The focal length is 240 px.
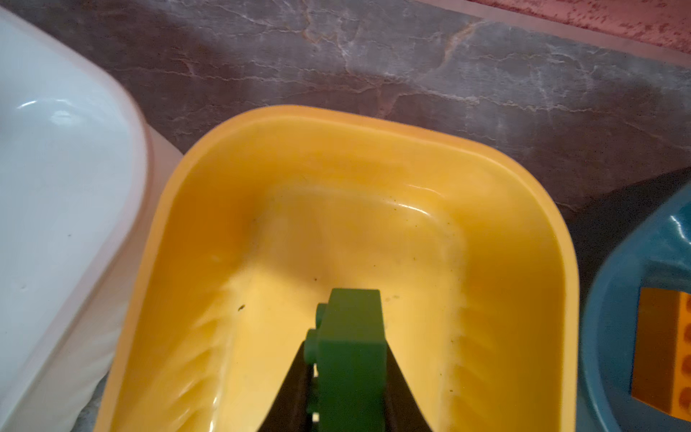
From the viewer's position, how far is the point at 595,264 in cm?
9.8

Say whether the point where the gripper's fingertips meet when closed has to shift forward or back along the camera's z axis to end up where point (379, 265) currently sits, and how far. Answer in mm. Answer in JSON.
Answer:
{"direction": "forward", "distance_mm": 58}

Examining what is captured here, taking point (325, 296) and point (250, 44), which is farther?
point (250, 44)

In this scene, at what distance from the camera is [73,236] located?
0.149m

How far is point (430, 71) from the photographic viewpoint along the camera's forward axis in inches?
6.94

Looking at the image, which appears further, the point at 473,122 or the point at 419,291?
the point at 473,122

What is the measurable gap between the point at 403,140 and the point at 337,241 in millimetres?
75

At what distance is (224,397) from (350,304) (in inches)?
4.48

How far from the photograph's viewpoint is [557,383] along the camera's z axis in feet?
0.294

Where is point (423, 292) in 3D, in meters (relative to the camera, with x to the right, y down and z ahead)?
(0.050, 0.046, 0.151)

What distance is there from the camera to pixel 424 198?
0.147m

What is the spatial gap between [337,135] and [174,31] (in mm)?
163

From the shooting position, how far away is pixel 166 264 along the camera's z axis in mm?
96

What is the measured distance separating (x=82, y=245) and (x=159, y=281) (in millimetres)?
105

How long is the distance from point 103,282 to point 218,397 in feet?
0.300

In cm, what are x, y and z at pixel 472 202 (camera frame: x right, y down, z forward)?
(6.7, -0.6, 12.5)

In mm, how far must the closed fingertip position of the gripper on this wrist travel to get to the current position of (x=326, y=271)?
60

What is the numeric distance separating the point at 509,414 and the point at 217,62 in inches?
9.90

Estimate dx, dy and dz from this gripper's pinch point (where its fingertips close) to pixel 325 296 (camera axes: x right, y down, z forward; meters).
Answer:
(-0.010, -0.004, 0.055)

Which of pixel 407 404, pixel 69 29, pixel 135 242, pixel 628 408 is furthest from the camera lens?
pixel 69 29

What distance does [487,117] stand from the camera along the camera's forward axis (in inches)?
6.79

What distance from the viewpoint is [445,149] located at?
0.332 feet

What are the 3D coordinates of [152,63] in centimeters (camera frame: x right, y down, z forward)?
(-13.2, -9.8, 16.9)

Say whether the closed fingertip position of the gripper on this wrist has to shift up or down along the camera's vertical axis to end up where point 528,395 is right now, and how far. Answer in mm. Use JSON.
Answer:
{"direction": "down", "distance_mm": 19}

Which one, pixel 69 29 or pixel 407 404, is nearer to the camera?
pixel 407 404

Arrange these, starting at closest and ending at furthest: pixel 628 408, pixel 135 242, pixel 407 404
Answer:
pixel 407 404
pixel 135 242
pixel 628 408

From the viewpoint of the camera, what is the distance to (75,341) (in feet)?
0.308
